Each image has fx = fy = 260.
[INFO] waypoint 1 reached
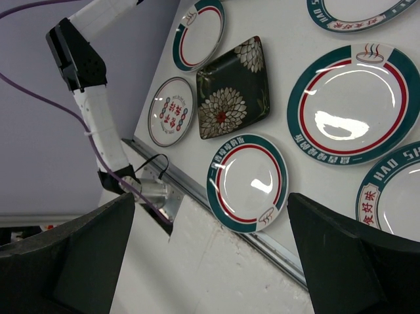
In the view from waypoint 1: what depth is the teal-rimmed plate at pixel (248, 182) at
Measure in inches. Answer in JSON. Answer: {"result_in": 20.9}
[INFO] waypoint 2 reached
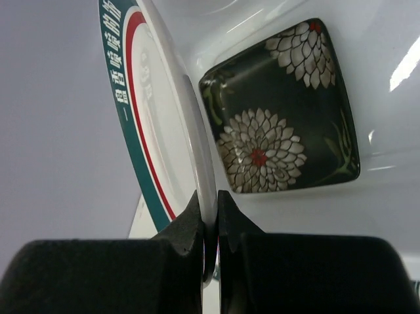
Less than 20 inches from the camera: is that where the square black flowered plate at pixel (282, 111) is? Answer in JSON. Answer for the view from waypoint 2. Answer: {"result": true}
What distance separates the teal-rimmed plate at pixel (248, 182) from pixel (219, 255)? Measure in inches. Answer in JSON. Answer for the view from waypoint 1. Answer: {"result_in": 6.8}
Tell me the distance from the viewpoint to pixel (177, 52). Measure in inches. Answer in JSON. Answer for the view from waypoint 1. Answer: {"result_in": 29.0}
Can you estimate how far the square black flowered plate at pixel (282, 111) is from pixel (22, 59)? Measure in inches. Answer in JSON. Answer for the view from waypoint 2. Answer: {"result_in": 12.6}
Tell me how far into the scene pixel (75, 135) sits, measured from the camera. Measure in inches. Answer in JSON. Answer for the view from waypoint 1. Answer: {"result_in": 31.4}
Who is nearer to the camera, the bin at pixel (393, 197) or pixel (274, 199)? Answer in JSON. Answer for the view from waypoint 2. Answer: {"result": "bin at pixel (393, 197)"}
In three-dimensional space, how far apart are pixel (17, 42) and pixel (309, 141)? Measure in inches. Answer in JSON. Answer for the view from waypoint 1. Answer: {"result_in": 28.2}
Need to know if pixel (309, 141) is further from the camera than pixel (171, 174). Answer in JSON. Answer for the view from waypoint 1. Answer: {"result": false}
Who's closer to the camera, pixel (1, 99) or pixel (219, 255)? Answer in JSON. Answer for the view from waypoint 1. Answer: {"result": "pixel (219, 255)"}
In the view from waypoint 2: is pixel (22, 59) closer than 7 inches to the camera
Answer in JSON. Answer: {"result": false}
